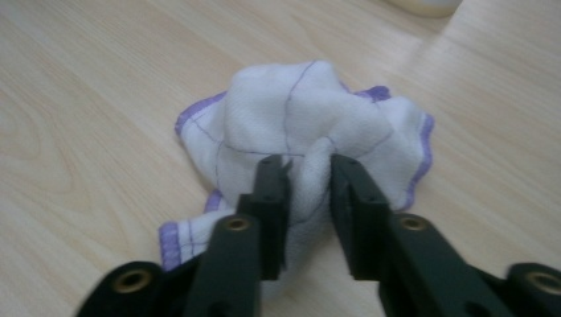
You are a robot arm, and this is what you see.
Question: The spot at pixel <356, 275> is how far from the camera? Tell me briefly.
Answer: Seen from the camera, the spot at pixel <356, 275> lies at a depth of 0.075 metres.

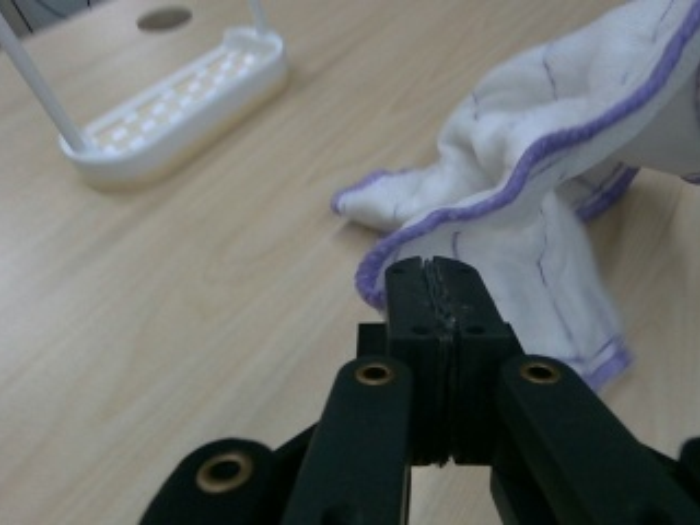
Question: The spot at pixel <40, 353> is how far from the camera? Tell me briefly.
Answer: Seen from the camera, the spot at pixel <40, 353> lies at a depth of 0.230 metres.

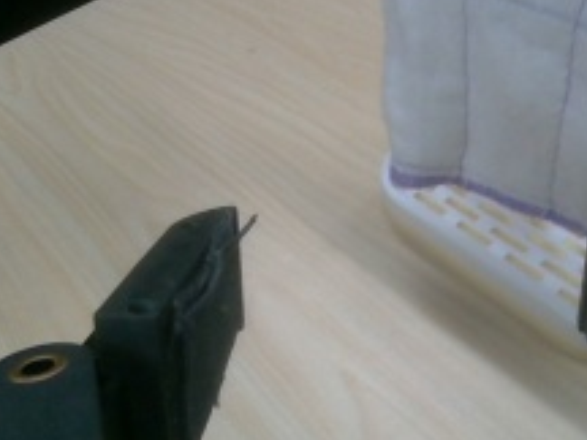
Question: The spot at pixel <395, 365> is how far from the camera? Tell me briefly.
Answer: Seen from the camera, the spot at pixel <395, 365> lies at a depth of 0.279 metres.

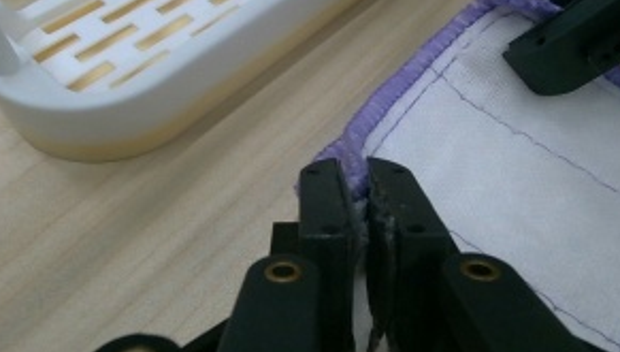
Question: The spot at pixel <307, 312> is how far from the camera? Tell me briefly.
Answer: Seen from the camera, the spot at pixel <307, 312> lies at a depth of 0.061 metres.

